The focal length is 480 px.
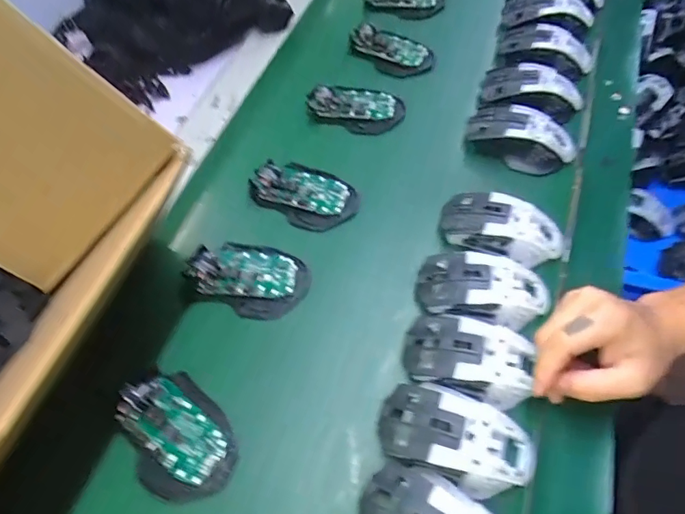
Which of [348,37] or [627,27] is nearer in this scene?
[348,37]

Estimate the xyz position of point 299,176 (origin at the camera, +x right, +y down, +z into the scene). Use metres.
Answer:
(-0.046, -0.087, 0.517)

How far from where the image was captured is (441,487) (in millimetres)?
332

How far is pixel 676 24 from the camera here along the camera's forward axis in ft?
2.40

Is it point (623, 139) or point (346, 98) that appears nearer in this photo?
point (346, 98)

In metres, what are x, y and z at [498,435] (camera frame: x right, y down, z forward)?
(0.115, 0.132, 0.353)

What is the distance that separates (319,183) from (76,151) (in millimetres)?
240

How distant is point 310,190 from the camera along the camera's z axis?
504mm

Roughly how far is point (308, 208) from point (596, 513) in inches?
14.30

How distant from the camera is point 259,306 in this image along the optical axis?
440 mm

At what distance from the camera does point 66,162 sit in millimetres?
336

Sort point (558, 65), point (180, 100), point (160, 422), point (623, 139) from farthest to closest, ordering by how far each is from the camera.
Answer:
point (623, 139), point (180, 100), point (558, 65), point (160, 422)

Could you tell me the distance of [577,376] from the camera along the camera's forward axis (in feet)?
1.15

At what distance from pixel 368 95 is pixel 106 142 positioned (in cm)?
33.6

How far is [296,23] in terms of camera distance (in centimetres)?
65.0

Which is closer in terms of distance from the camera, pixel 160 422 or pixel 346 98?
pixel 160 422

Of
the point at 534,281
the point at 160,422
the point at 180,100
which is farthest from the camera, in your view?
the point at 180,100

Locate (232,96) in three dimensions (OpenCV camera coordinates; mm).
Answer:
(-137, -200, 591)

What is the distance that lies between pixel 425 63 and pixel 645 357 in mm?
431

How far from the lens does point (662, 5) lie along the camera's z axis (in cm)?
74.1

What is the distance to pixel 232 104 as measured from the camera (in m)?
0.59

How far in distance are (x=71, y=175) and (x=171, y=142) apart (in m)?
0.08

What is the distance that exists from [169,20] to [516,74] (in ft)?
1.45
